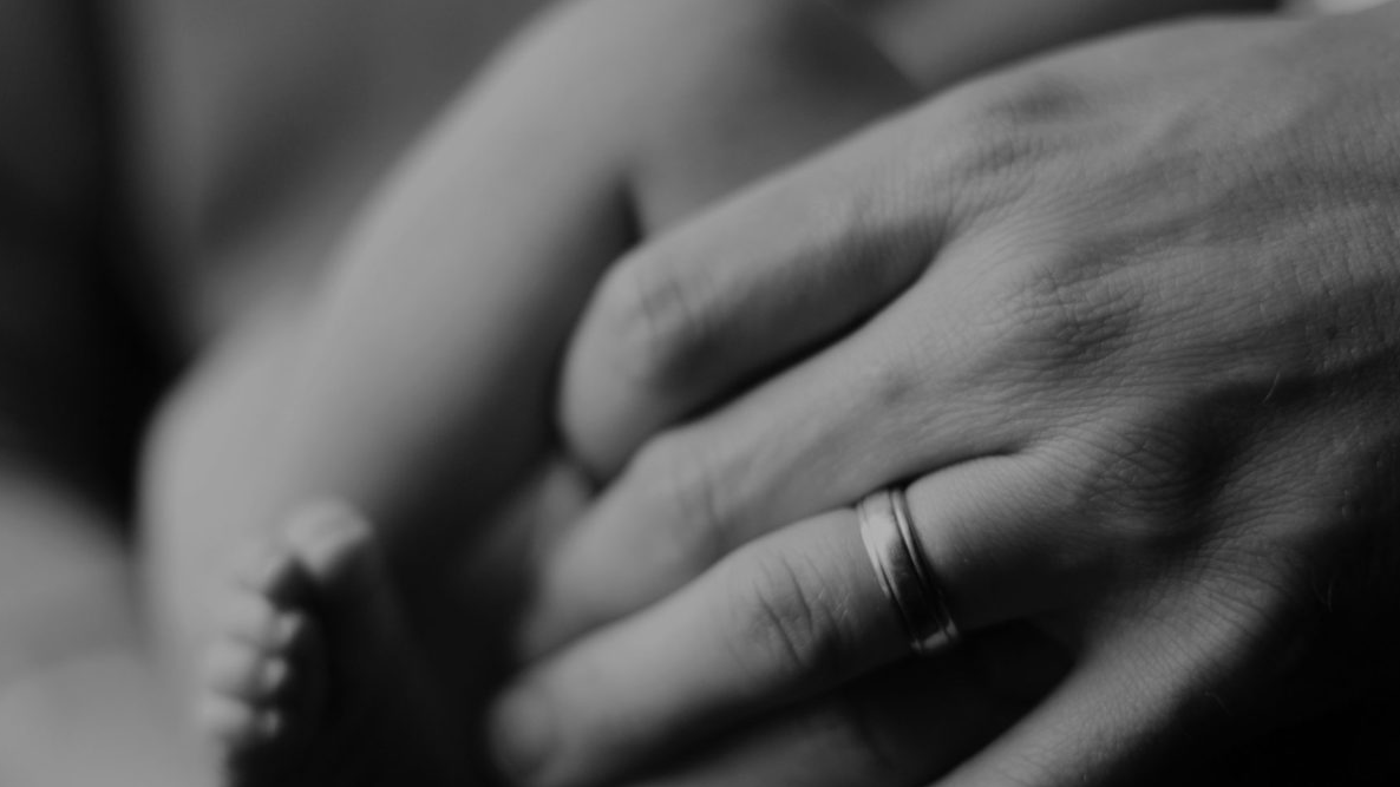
<question>how long is the silver wedding ring</question>
<answer>~0.8in</answer>
